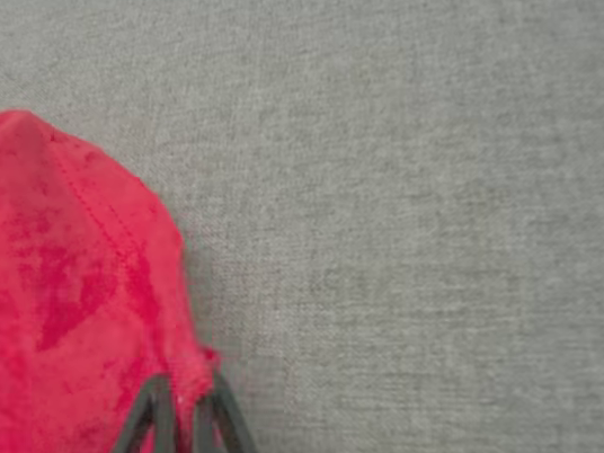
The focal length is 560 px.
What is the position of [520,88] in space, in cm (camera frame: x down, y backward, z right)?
(-3.0, -14.0, 4.6)

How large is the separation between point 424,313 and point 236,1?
0.120 metres

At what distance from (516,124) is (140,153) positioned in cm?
8.9

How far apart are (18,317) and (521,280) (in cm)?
10.0

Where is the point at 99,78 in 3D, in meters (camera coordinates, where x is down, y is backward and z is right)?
(-0.048, -0.174, -0.064)

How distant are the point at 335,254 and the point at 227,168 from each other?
3.8cm

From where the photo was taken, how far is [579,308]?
10.8 centimetres

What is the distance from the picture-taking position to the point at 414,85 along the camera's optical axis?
0.146 m

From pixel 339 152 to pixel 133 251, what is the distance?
5.3 centimetres

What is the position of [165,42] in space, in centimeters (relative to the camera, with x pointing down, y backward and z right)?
(-5.8, -17.7, -4.3)

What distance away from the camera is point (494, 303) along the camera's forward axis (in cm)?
11.1

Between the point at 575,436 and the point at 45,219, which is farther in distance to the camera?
the point at 45,219

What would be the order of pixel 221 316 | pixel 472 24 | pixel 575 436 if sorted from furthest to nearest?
pixel 472 24 > pixel 221 316 > pixel 575 436

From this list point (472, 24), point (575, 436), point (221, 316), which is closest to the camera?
point (575, 436)

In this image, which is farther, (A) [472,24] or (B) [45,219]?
(A) [472,24]

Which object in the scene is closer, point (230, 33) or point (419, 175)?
point (419, 175)

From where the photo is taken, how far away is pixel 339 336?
0.365ft

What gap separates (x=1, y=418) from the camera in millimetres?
102

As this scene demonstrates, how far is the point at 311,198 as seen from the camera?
13.1cm

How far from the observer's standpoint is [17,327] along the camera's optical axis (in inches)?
4.25

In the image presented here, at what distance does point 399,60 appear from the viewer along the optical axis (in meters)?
0.152

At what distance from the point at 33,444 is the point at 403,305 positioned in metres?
0.079

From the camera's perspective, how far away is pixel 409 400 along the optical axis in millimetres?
103
